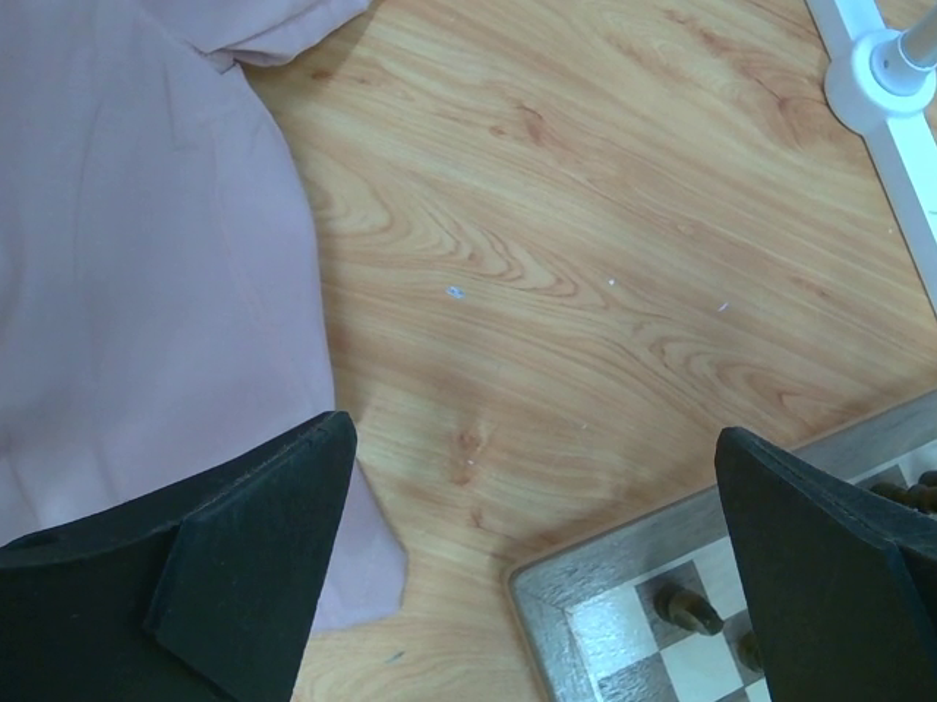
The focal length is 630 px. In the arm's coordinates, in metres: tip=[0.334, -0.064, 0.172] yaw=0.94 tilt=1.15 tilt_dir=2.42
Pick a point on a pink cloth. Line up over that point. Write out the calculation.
Pink cloth: pixel (116, 354)
Going straight down, the gripper lands at: (466, 482)
Offset right in the picture: about -0.134 m
Offset up in the picture: about 0.037 m
Picture right, in the arm's axes = (cos(yaw), sin(yaw)) = (cos(0.94), sin(0.94)) = (0.590, 0.808)
Picture up, in the arm's axes = (-sin(yaw), cos(yaw)) = (-0.808, 0.590)
Move = offset right * picture right + offset up * picture up = -0.134 * (0.590, 0.808) + 0.037 * (-0.808, 0.590) = (-0.109, -0.086) m
New position = tip + move = (0.334, -0.064) + (-0.109, -0.086) = (0.225, -0.150) m
Distance to move = sqrt((-0.109)^2 + (-0.086)^2) = 0.139 m
Lined up already (within 0.02 m)? 0.139 >= 0.02, so no
